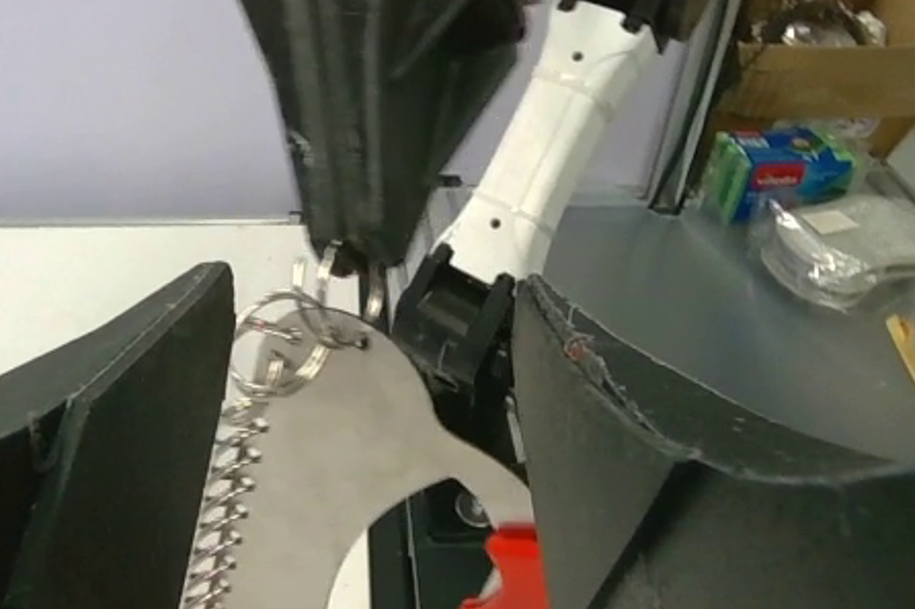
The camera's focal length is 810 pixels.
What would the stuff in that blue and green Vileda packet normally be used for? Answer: Cleaning and scrubbing
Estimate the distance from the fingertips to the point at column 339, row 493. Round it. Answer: 0.07 metres.
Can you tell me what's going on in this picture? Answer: Dark gripper jaws frame a flat silvery metal plate with wire rings and coils along its edge, with a white and black mechanical arm behind it and some packaged items on a grey surface to the right.
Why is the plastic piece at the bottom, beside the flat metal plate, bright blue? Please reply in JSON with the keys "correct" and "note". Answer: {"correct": false, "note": "The plastic piece at the bottom beside the metal plate is red, not blue."}
